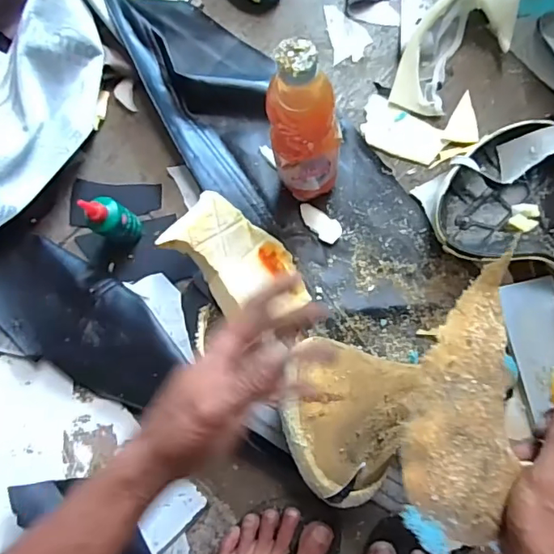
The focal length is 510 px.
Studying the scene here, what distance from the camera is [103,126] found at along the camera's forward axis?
2.195 feet

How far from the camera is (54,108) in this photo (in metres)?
0.648

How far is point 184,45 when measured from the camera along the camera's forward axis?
0.667m

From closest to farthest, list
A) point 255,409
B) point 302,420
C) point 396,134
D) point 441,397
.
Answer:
point 441,397, point 302,420, point 255,409, point 396,134

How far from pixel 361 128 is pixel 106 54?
33.4cm

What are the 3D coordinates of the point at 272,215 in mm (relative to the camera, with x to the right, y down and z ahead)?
(-5, -75, 628)

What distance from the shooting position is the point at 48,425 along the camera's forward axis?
0.598 m

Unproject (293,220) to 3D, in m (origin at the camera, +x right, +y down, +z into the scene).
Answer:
(0.020, -0.069, 0.625)

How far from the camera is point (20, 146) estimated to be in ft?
2.022

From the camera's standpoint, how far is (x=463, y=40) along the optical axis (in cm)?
64.6

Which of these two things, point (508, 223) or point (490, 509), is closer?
point (490, 509)

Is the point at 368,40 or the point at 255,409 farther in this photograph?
the point at 368,40

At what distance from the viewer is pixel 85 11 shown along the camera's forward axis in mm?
637

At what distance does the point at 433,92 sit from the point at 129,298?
0.444 meters

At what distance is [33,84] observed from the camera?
0.623 meters

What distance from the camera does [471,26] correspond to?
64.3 cm

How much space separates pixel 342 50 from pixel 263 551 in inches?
23.80

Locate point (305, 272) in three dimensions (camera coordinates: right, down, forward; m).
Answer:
(0.034, -0.006, 0.611)

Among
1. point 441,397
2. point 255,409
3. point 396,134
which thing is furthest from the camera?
point 396,134

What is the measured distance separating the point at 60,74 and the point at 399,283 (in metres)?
0.487

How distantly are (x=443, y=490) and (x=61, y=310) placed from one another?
461 mm

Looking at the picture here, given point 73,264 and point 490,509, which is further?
point 73,264

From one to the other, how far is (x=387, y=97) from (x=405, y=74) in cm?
3.4
